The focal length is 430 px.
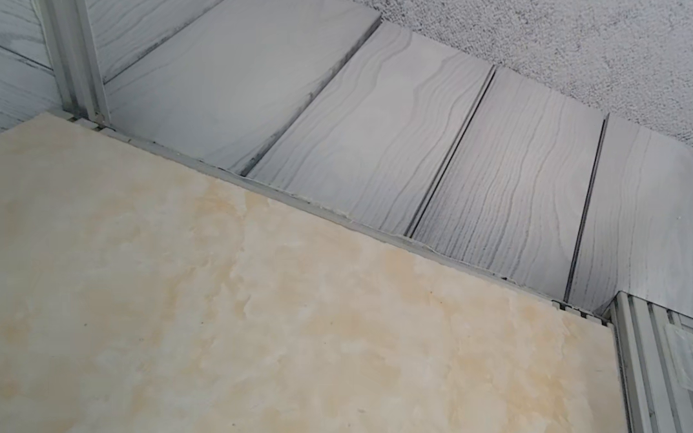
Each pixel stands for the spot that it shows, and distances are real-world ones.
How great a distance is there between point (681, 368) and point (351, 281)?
15.45 inches

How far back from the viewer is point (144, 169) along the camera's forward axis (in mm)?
526

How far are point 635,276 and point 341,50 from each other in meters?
0.431

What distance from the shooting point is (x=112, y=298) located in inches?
16.25

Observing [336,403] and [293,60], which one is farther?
[293,60]

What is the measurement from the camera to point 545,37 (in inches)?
15.93

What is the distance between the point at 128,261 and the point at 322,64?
0.835ft

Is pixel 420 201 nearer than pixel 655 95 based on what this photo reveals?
No

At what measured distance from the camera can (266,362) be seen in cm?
38.6

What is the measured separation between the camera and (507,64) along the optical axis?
430 mm

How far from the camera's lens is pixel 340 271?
18.24 inches

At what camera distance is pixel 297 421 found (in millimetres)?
354

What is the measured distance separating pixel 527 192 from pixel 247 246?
1.010 ft

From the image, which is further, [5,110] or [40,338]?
[5,110]

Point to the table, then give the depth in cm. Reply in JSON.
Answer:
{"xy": [156, 321], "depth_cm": 40.2}

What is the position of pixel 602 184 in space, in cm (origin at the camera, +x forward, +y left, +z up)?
(43.9, -28.9, 3.4)

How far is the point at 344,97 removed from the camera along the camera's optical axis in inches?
19.38

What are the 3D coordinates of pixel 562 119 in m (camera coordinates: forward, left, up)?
(0.429, -0.233, 0.099)
